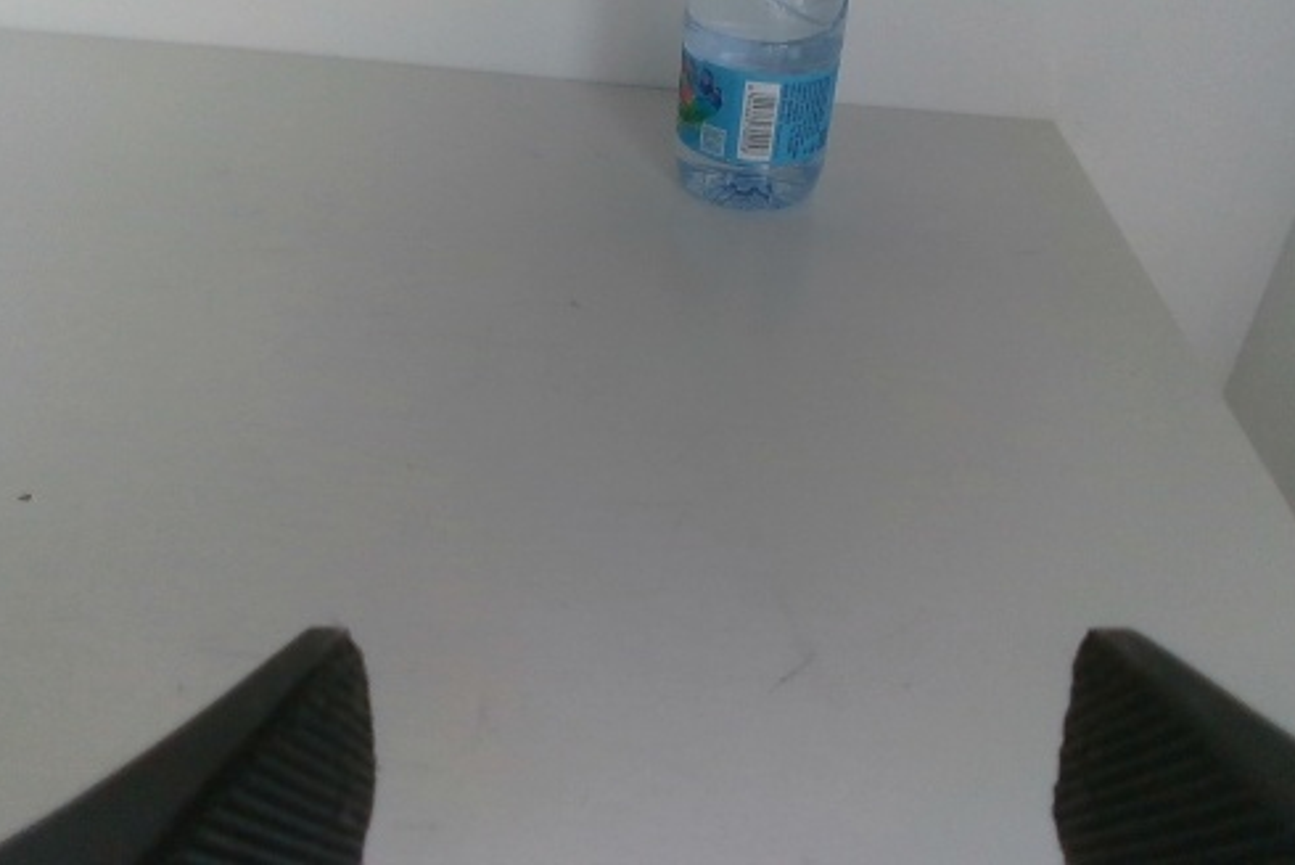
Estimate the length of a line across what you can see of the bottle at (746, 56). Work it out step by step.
Actual size ≈ 6.5 cm
Edge pixels: (680, 51), (838, 64)
Apparent size = sqrt((838 - 680)^2 + (64 - 51)^2) = 159 px
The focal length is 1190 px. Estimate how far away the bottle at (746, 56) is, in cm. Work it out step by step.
Depth = focal length * actual size / apparent size = 1190 * 6.5 / 159 = 48.6 cm
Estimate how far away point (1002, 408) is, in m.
0.423
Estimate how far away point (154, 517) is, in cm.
34.2
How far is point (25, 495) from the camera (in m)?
0.344
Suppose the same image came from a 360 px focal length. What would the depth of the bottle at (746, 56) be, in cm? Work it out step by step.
Depth = focal length * actual size / apparent size = 360 * 6.5 / 159 = 14.7 cm
